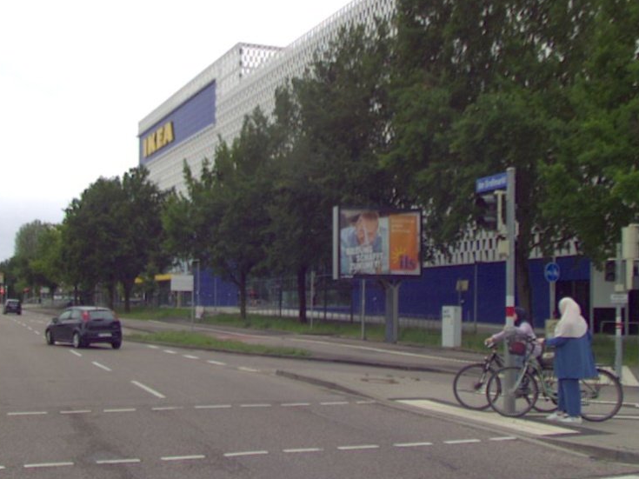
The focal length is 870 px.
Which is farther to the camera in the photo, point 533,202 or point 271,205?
point 271,205

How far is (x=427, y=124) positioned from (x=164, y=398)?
2393cm

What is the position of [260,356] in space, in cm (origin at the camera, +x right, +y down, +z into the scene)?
(-201, 385, 2904)

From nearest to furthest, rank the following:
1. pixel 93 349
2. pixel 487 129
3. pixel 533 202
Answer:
1. pixel 93 349
2. pixel 487 129
3. pixel 533 202

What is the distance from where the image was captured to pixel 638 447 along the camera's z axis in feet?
32.3

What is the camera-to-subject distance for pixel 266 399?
14.5 metres

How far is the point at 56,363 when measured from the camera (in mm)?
23027

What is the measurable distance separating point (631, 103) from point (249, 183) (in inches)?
1244

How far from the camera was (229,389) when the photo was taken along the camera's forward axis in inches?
652

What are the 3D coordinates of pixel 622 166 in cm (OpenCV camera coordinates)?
(913, -212, 2810)

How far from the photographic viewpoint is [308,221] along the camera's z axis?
5500 cm

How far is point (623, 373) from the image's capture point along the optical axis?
12272 millimetres

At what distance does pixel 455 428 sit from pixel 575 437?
1.54m

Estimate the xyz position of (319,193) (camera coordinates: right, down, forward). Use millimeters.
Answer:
(-90, -2379, 46784)

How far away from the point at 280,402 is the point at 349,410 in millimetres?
1436

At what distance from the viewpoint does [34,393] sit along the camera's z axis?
14.8 m

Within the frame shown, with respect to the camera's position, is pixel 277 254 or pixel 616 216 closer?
pixel 616 216

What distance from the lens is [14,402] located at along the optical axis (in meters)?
13.6

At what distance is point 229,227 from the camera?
57.6 m

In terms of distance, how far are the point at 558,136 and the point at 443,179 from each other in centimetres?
496

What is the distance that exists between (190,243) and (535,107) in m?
39.4

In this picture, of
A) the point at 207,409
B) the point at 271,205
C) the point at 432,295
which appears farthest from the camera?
the point at 432,295

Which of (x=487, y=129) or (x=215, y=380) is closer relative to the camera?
(x=215, y=380)
